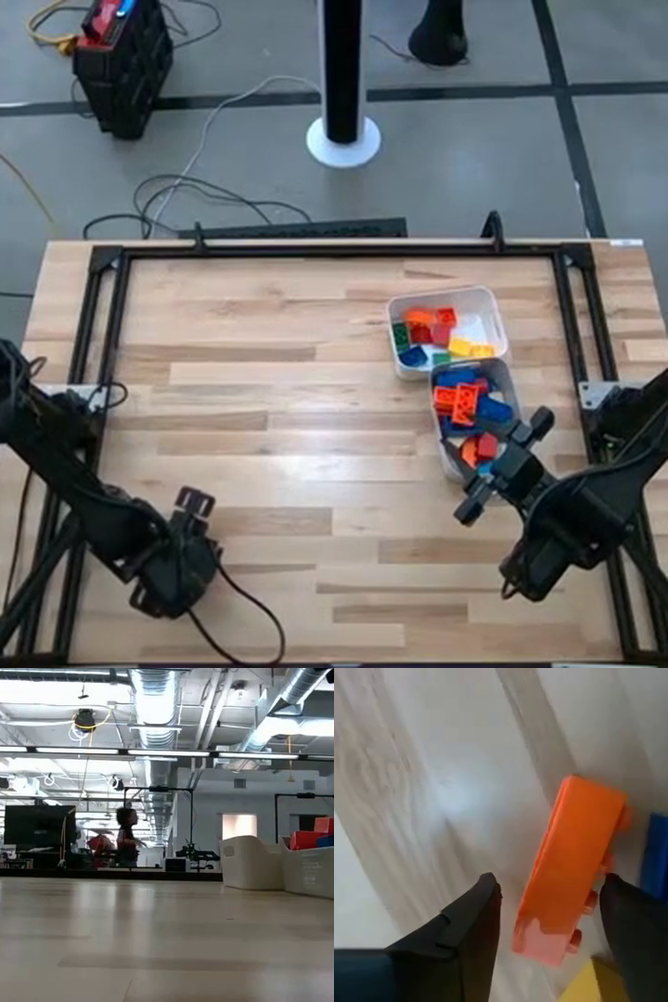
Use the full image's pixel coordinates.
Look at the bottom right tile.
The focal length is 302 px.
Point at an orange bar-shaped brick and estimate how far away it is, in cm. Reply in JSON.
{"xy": [569, 867], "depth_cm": 10.2}
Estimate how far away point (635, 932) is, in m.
0.078
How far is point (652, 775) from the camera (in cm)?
11.8
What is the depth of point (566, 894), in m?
0.104
